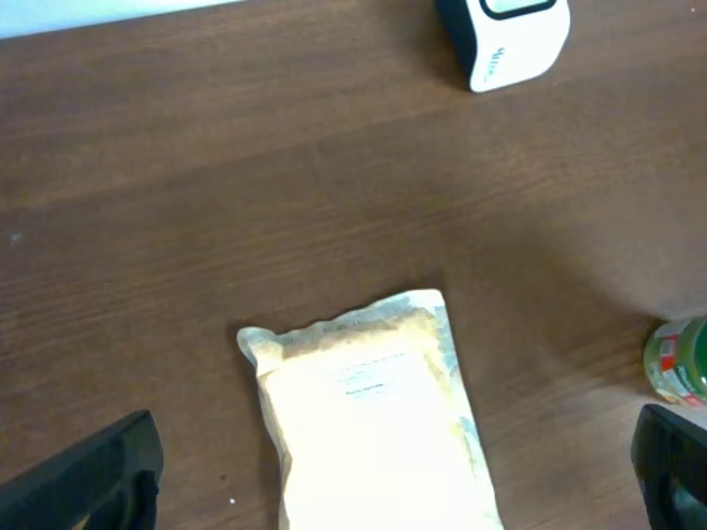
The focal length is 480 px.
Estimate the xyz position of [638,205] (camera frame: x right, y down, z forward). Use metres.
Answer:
(0.255, -0.053, 0.403)

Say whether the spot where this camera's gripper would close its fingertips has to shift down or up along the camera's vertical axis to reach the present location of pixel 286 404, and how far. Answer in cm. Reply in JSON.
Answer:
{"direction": "down", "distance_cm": 5.8}

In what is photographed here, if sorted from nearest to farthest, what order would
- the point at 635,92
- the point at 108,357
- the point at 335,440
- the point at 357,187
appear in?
the point at 335,440, the point at 108,357, the point at 357,187, the point at 635,92

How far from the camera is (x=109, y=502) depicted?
86 millimetres

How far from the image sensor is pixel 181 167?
38.7 cm

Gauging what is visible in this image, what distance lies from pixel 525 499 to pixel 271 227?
0.276 meters

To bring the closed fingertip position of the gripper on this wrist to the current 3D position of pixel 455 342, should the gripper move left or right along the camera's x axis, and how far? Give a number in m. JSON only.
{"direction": "right", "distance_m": 0.070}

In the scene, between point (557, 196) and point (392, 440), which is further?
point (557, 196)

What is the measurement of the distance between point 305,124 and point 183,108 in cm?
9.8

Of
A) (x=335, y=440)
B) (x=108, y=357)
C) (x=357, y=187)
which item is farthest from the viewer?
(x=357, y=187)

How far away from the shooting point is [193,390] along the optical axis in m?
0.342

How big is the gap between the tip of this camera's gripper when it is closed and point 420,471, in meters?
0.252

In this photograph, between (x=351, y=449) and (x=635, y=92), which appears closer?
(x=351, y=449)

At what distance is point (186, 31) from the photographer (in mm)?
420

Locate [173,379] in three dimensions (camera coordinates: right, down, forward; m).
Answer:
(-0.124, 0.079, 0.344)

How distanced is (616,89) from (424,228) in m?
0.245

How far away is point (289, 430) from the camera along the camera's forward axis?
31.6cm

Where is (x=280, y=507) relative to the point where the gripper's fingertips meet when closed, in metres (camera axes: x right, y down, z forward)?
(-0.055, 0.123, 0.219)

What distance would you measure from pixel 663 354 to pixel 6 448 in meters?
0.458

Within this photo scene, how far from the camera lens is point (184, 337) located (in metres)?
0.352

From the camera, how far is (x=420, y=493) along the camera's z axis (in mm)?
318

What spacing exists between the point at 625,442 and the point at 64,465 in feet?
1.269

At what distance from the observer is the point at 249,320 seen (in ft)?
1.173

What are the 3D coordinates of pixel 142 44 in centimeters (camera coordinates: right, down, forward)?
(-17.4, -18.3, 41.4)

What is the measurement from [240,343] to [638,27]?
0.487 m

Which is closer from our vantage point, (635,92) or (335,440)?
(335,440)

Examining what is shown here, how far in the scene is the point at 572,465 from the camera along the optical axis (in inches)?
13.44
